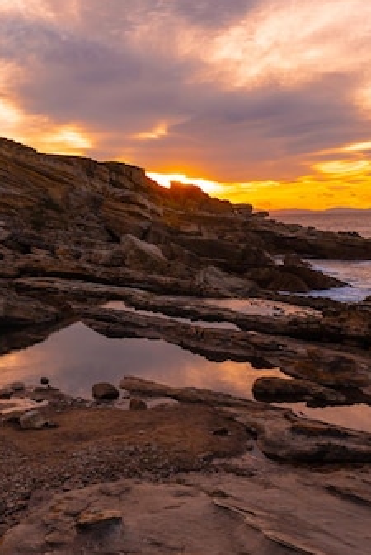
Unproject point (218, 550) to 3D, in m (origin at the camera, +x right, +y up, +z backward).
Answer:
(0.60, -4.98, -8.98)

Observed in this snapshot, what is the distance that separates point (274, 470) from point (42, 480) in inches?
278

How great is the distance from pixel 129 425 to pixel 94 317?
20327 millimetres

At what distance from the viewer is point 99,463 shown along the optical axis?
1539 cm

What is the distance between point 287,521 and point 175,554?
2.95 m

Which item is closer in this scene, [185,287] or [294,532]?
[294,532]

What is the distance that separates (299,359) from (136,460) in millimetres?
15302

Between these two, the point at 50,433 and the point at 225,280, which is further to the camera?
the point at 225,280

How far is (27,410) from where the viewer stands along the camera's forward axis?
1993 centimetres

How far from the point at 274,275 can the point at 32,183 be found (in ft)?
139

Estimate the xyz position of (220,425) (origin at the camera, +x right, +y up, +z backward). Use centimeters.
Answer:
(133, -575, -1945)

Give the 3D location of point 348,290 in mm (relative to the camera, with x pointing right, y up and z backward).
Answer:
(18697, -1718, -60055)

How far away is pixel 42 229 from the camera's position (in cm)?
7528

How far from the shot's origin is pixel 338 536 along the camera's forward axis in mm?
10132

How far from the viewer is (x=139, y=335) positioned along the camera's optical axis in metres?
34.8

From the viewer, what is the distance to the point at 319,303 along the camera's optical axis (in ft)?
152

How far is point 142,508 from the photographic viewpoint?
1114 centimetres

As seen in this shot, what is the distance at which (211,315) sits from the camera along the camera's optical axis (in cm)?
3897

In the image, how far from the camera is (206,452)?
55.3 ft

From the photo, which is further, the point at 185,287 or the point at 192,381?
the point at 185,287

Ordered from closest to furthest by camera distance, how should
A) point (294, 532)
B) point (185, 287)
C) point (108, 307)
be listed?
point (294, 532) → point (108, 307) → point (185, 287)

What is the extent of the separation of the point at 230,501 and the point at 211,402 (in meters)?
10.9

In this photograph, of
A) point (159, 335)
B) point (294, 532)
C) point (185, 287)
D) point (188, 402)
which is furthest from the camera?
point (185, 287)
